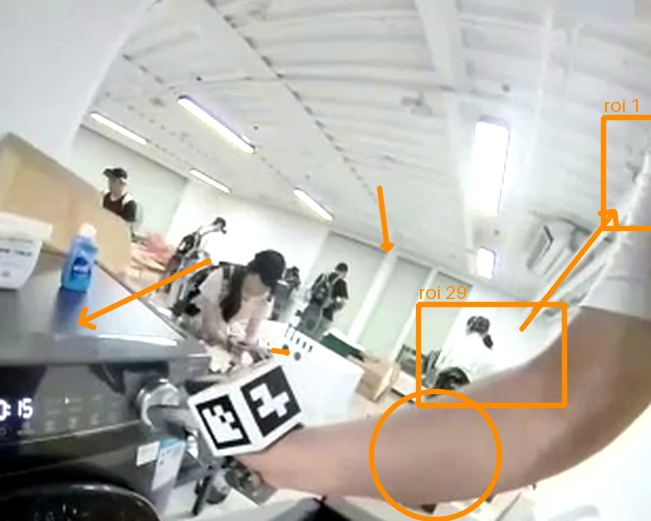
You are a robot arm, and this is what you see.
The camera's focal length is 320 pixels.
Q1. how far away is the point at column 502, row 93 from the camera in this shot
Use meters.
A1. 1.92

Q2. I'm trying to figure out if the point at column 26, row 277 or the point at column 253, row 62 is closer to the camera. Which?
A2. point at column 26, row 277

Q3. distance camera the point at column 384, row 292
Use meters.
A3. 4.94

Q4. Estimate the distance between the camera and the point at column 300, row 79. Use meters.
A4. 2.85

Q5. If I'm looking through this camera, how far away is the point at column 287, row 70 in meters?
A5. 2.80

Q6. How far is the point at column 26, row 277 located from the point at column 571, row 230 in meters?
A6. 3.66

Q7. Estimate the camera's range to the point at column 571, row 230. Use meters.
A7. 2.72

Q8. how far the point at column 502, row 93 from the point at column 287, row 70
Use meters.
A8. 1.79

